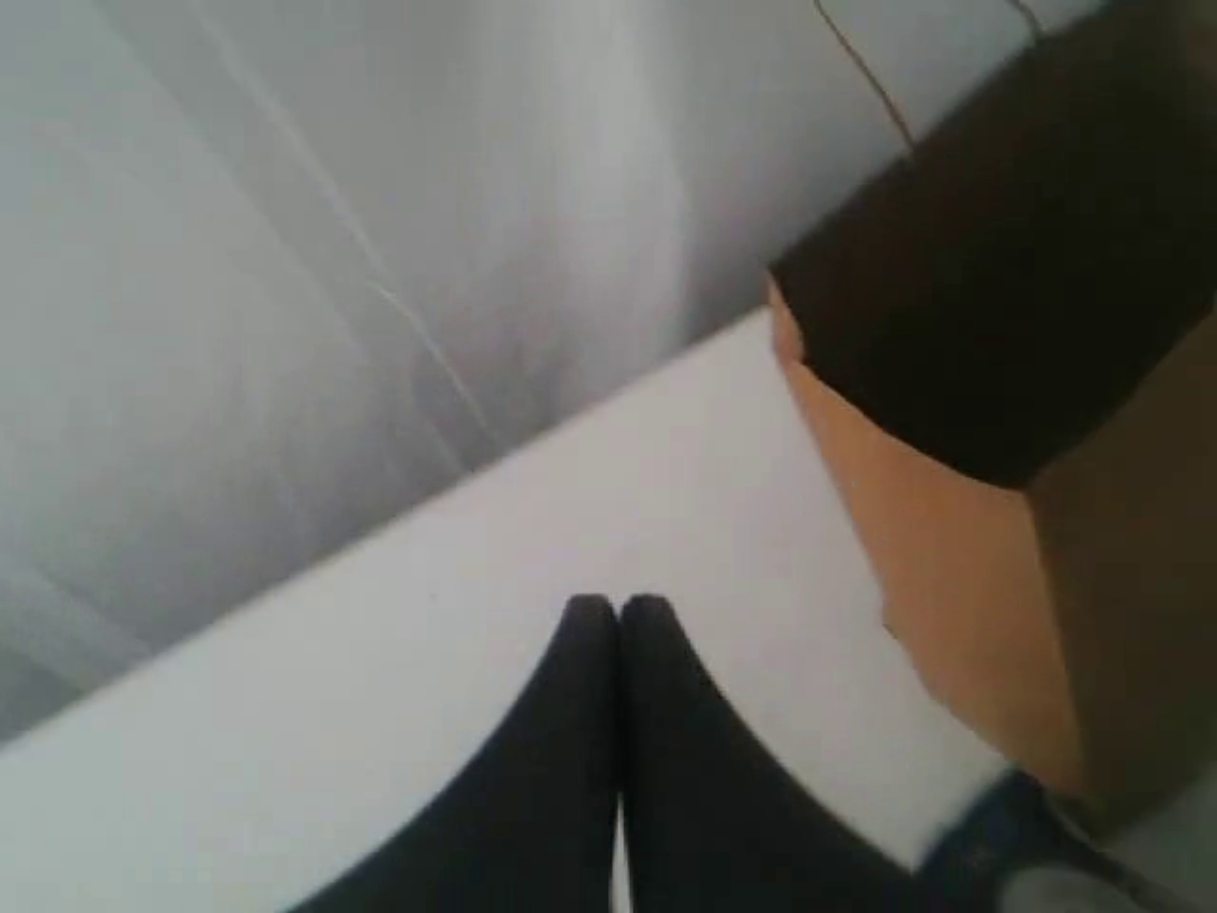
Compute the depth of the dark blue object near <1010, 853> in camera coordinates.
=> 369 millimeters
